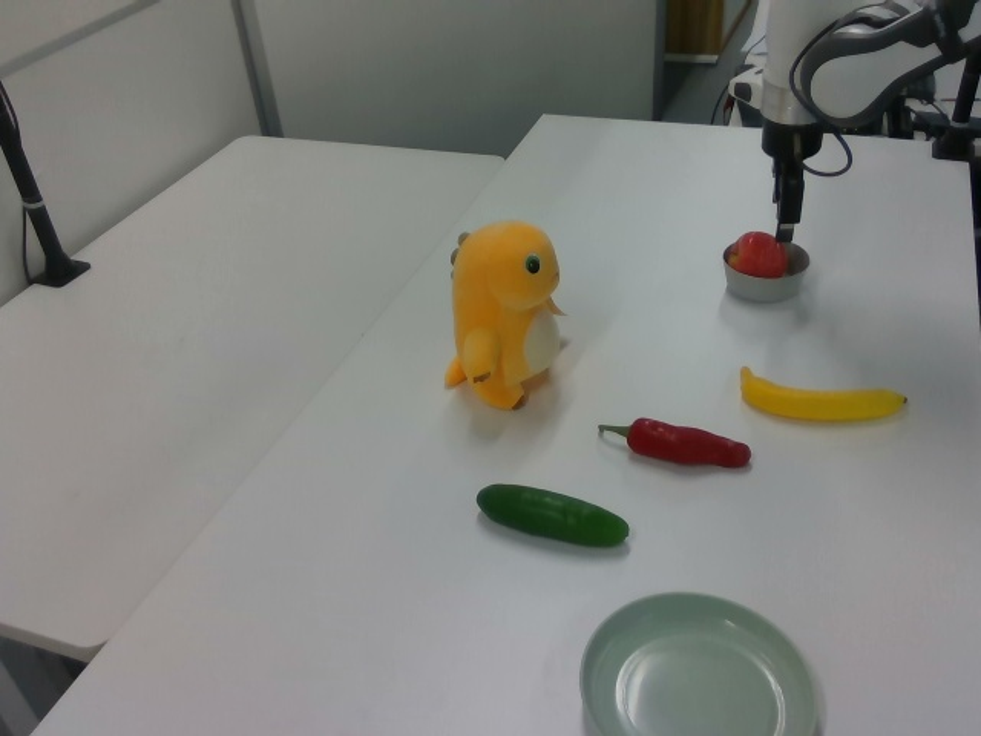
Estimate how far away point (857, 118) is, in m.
1.00
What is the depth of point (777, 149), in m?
1.18
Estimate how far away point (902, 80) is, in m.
0.96
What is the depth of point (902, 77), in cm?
95.7
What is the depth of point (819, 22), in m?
1.05
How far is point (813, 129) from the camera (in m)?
1.16
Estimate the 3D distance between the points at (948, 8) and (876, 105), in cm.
11.4
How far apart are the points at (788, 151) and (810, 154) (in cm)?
2.9
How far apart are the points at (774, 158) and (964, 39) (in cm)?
30.5
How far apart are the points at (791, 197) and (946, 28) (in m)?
0.30
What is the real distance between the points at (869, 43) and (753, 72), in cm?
24.6
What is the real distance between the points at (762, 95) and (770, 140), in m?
0.06
